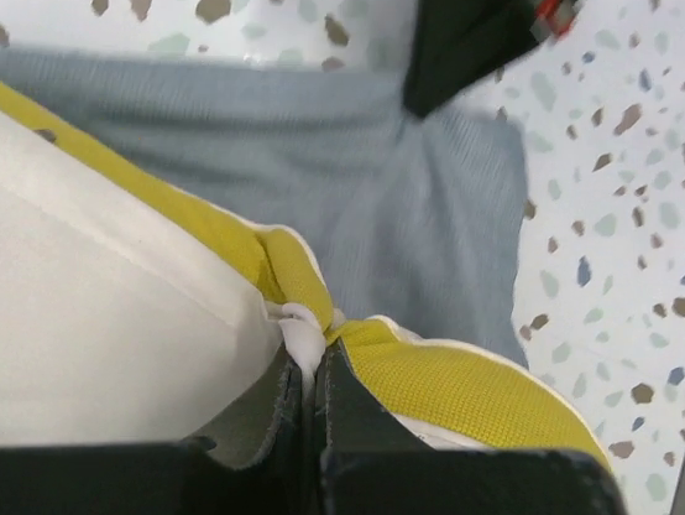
<question>In this picture, how far from the camera is the table at (633, 209)? Report lengths in m. Roughly is fine.</question>
<answer>0.33 m.</answer>
<question>Quick check: how far is pixel (399, 379) from the pillowcase at (435, 209)? Report lengths in m. Roughly is fine.</question>
<answer>0.16 m.</answer>
<question>I'm trying to tell which is farther from the camera, pixel (234, 422) or the pillowcase at (435, 209).</question>
<answer>The pillowcase at (435, 209).</answer>
